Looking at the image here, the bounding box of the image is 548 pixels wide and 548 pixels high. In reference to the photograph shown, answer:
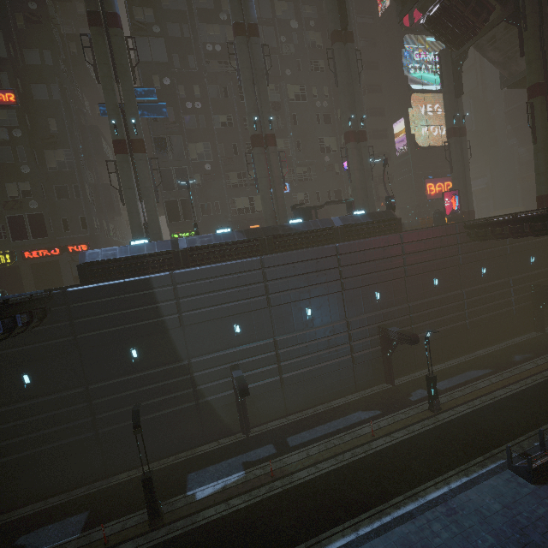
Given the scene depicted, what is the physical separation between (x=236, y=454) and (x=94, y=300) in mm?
12892

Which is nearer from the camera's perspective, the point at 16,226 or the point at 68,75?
the point at 16,226

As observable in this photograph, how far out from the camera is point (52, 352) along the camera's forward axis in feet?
52.1

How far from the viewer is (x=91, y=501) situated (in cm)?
1541

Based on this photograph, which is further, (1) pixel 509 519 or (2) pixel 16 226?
(2) pixel 16 226

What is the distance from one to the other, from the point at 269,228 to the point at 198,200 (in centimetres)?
1197

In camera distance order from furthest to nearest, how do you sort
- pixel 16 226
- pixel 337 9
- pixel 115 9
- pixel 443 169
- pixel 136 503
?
1. pixel 443 169
2. pixel 337 9
3. pixel 16 226
4. pixel 115 9
5. pixel 136 503

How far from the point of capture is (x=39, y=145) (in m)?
24.8

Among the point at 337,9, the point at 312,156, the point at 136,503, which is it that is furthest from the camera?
the point at 312,156

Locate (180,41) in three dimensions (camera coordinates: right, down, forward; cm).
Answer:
(-950, -2354, 2775)

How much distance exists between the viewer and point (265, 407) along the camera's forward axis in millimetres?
19891

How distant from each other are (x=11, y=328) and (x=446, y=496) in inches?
832

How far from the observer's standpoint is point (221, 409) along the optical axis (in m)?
19.0

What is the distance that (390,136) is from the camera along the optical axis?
37.7 meters

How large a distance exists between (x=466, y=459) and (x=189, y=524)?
14.2 m

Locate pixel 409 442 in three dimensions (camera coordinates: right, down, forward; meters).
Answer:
(7.87, 9.76, 15.90)

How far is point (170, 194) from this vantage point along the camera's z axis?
26516 millimetres

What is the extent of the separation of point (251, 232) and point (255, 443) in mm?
14265

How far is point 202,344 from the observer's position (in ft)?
60.7

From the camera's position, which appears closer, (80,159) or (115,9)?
(115,9)

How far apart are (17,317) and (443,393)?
26.1 meters

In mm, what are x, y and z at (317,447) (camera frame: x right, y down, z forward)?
(2633, 10560, 16688)

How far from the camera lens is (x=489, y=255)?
1003 inches
